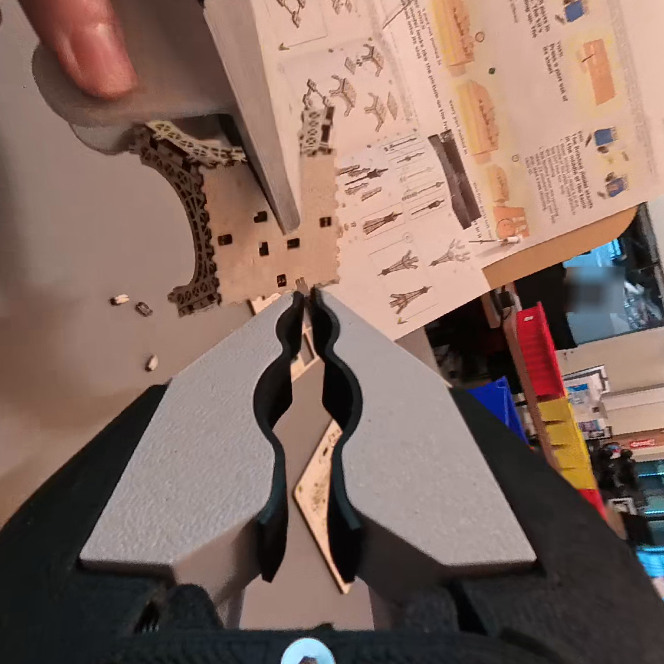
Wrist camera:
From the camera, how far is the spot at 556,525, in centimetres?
7 cm, roughly.
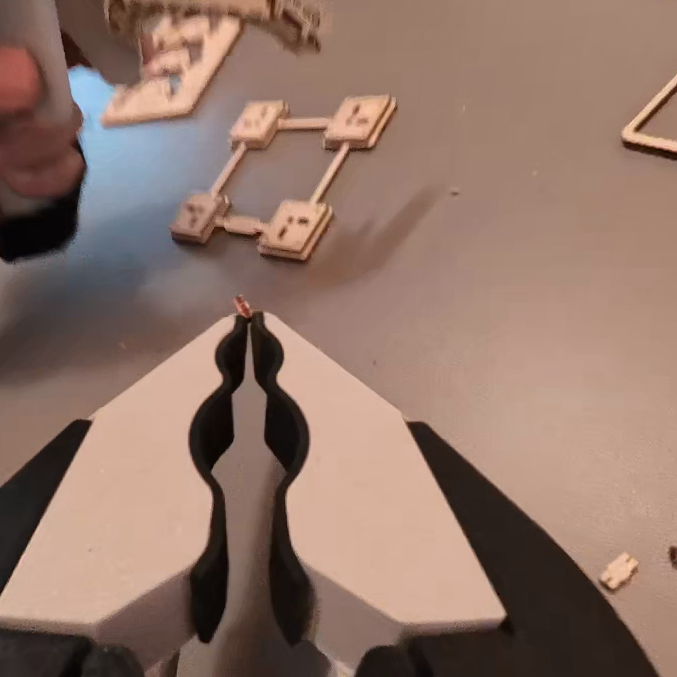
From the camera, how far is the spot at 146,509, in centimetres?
7 cm, roughly.
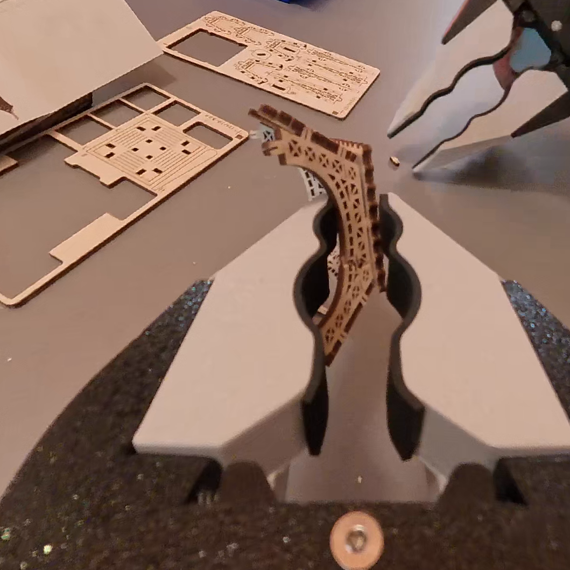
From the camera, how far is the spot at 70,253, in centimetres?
23 cm, roughly.
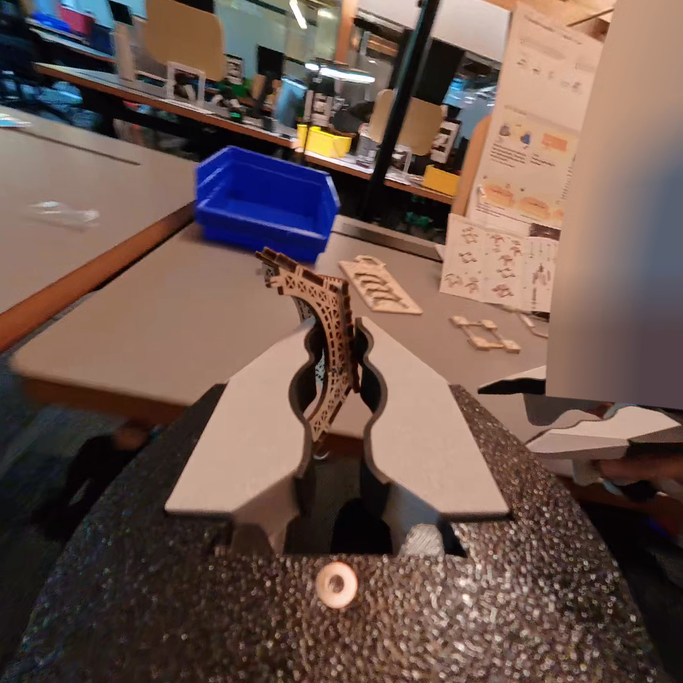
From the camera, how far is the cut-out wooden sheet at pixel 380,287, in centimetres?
57 cm, roughly.
